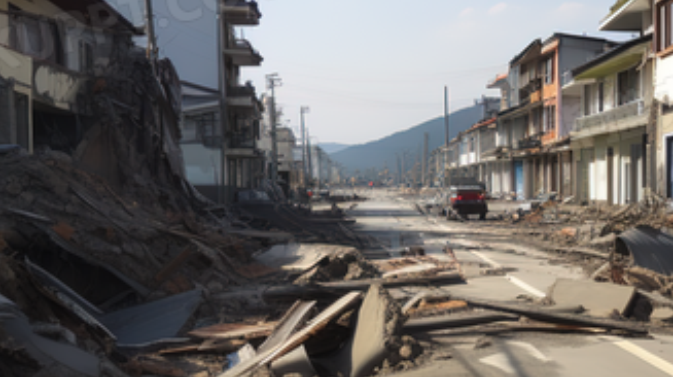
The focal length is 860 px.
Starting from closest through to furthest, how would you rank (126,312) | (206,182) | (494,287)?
(126,312), (494,287), (206,182)

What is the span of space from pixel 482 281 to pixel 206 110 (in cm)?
3121

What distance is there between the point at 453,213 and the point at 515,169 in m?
30.3

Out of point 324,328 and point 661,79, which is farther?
point 661,79

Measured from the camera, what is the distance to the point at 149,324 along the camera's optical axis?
11.7 m

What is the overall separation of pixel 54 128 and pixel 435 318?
1968 cm

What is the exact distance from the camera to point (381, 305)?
9.37 metres

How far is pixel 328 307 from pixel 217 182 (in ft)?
114

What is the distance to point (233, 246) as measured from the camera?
18.7 metres

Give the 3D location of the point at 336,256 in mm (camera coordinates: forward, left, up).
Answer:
(16331, -21, -1302)

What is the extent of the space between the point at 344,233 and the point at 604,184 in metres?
17.8

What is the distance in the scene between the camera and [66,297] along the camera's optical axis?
10.7 meters

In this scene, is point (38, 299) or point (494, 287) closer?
point (38, 299)

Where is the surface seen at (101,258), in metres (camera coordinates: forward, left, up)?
(13.53, 3.60, -1.10)

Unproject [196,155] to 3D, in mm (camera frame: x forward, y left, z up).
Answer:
(45484, 7197, 1659)

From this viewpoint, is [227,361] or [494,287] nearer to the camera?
[227,361]

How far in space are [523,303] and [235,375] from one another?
4.44 m

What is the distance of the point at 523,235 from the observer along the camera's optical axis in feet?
96.3

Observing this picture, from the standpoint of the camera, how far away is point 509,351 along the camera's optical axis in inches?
362

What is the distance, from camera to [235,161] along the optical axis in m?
56.6

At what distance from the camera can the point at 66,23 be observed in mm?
29705

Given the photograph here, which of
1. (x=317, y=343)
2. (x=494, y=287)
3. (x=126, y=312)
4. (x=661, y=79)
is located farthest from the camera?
(x=661, y=79)

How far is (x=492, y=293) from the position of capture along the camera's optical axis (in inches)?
544
